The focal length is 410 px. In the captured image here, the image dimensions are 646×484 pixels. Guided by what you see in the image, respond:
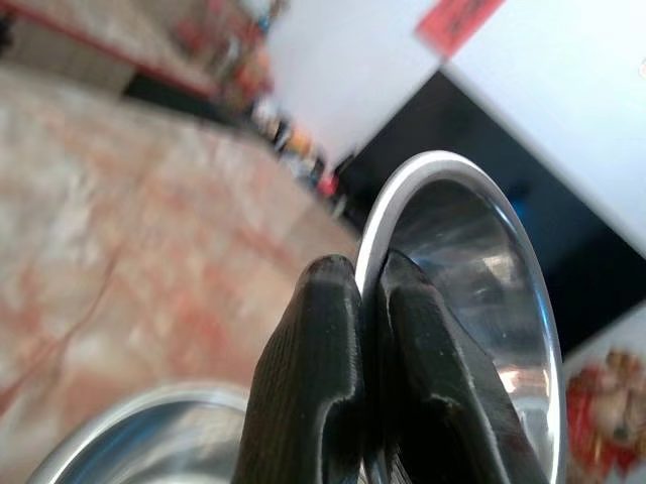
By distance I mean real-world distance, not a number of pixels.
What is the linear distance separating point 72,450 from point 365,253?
0.14 metres

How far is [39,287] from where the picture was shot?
0.809 ft

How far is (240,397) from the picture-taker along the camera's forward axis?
0.728 ft

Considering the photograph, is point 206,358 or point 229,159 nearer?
point 206,358

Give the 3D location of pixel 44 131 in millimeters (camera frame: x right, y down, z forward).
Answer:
(-252, -100, 366)

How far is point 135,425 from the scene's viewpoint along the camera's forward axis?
175 mm

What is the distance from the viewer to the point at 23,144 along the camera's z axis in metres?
0.33

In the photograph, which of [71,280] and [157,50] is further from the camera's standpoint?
[157,50]

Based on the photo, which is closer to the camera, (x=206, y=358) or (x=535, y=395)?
(x=535, y=395)

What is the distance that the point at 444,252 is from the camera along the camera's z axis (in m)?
0.16

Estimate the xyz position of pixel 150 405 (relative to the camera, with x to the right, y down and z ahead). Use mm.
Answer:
(-78, 72, 182)

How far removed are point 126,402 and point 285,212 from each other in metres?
0.53

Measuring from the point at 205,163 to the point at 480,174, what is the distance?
0.51 m

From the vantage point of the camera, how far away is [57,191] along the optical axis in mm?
319

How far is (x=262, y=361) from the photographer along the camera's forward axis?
0.220 feet

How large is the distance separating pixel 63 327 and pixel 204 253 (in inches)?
6.93

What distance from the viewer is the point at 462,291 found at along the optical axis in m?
0.17

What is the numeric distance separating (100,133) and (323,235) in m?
0.42

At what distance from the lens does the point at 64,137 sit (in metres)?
0.38

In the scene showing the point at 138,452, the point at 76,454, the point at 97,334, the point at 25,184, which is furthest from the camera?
the point at 25,184

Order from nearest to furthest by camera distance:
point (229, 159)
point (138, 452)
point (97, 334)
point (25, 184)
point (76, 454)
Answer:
point (76, 454), point (138, 452), point (97, 334), point (25, 184), point (229, 159)

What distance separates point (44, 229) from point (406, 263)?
288 mm

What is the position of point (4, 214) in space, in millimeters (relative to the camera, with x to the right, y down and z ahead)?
(-210, -19, 268)
